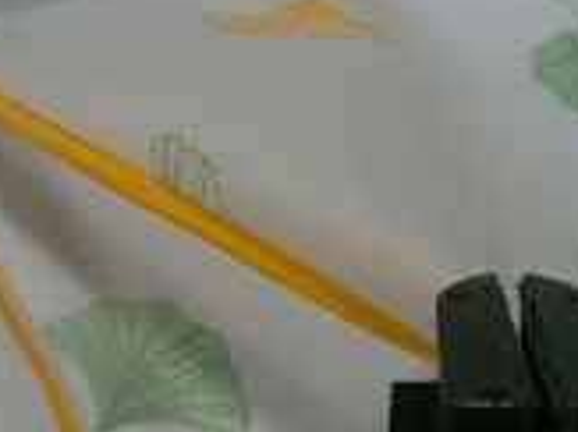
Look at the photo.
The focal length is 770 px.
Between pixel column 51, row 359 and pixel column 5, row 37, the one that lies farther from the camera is pixel column 5, row 37.
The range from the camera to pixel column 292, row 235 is 19.1 cm.
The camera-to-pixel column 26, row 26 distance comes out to 26.7 cm.
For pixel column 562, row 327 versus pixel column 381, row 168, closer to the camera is pixel column 562, row 327.
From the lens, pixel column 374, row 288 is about 17.7 cm away.
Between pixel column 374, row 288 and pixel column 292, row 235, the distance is 2.6 cm.
